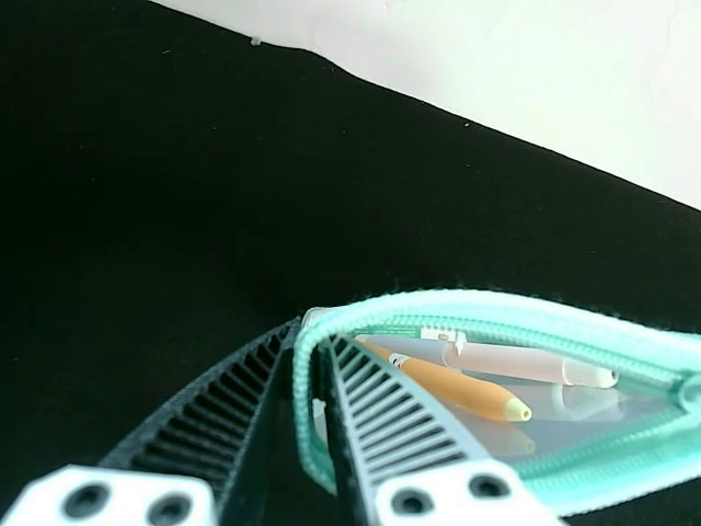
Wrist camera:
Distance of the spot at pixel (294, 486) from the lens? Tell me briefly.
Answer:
Maybe 0.238 m.
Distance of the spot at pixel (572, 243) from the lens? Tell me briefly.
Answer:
Maybe 0.321 m.
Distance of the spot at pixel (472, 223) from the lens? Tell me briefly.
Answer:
Maybe 0.312 m.
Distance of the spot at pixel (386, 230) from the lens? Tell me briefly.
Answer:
Maybe 0.299 m.
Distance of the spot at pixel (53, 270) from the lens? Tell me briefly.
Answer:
Maybe 0.256 m.
